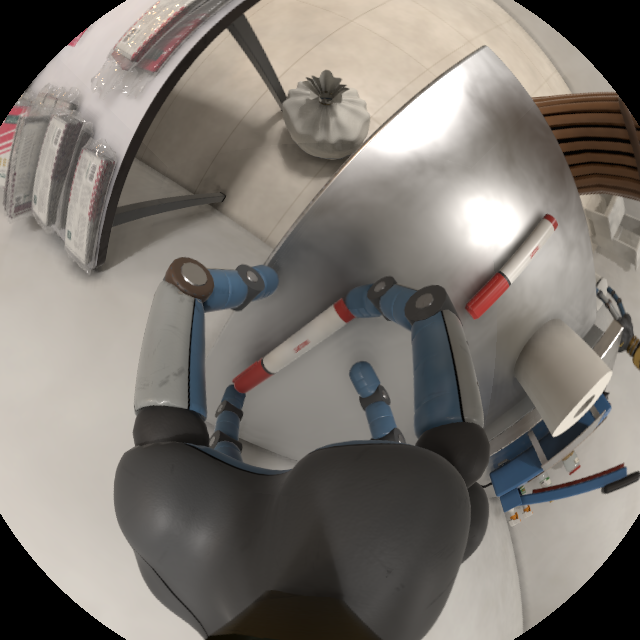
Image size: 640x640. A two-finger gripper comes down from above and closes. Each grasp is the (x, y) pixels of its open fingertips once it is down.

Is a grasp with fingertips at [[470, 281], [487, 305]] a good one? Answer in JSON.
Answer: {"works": false, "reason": "off_balance"}

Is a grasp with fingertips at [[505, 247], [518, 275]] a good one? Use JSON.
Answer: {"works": true}

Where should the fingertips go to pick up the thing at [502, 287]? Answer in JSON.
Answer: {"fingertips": [[493, 252], [519, 278]]}

